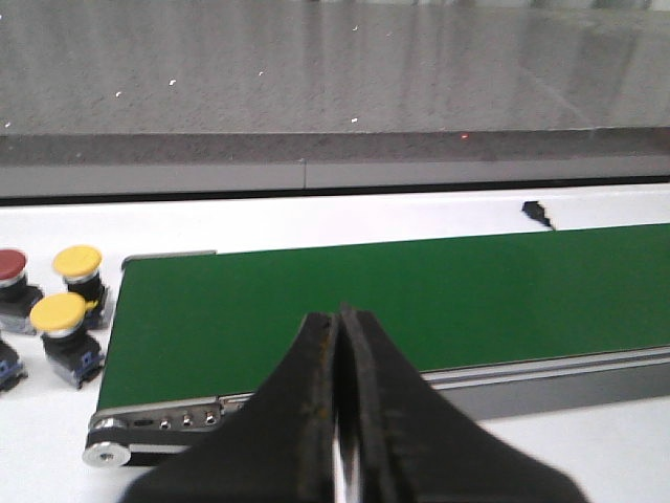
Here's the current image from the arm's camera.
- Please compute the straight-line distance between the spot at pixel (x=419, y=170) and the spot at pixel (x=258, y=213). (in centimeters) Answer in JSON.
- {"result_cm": 21.8}
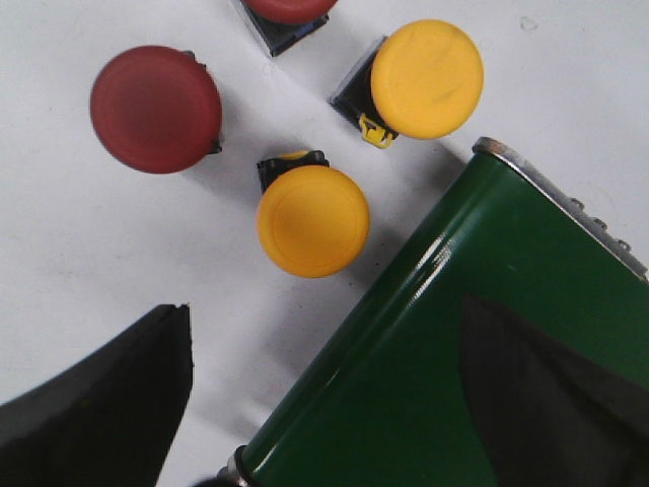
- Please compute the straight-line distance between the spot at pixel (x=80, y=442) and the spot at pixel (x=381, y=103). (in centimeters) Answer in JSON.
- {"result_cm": 13.1}
